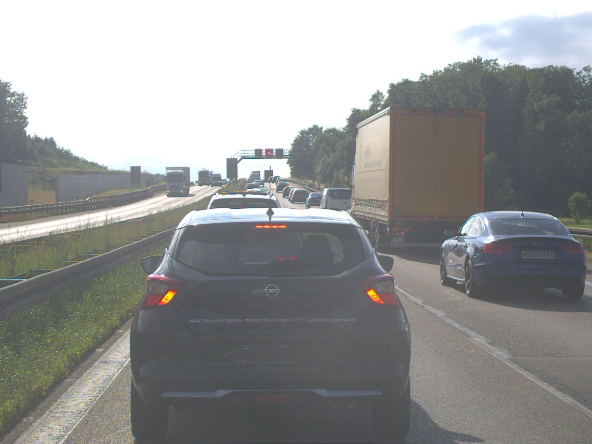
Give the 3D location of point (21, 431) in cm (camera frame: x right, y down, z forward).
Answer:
(-184, 140, 854)

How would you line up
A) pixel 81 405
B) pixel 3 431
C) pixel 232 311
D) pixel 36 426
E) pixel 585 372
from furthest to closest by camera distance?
pixel 585 372
pixel 81 405
pixel 36 426
pixel 3 431
pixel 232 311

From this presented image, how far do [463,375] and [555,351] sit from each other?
219 centimetres

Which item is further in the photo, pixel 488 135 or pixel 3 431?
pixel 488 135

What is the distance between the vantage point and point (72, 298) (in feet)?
48.5

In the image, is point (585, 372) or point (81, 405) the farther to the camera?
point (585, 372)

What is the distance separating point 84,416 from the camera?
899 centimetres

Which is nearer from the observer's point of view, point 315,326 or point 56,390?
point 315,326

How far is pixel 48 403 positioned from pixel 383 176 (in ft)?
94.5

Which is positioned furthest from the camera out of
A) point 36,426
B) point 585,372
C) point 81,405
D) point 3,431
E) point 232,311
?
point 585,372

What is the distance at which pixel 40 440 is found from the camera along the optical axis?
810 centimetres

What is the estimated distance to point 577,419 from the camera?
905cm

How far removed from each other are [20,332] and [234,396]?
495 cm

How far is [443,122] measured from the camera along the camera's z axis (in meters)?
33.6

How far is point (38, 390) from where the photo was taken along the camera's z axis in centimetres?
943

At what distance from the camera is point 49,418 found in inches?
350

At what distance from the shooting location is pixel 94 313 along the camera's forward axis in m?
14.3

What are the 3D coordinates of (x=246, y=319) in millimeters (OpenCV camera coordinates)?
(-288, 572, 7493)

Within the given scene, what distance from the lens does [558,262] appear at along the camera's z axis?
19265 millimetres

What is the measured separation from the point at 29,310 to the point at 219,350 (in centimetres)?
497

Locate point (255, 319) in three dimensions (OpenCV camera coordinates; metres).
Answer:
(-0.24, 0.57, 7.50)

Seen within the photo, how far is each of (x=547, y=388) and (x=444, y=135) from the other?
2364 centimetres

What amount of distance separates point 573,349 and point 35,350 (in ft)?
18.6
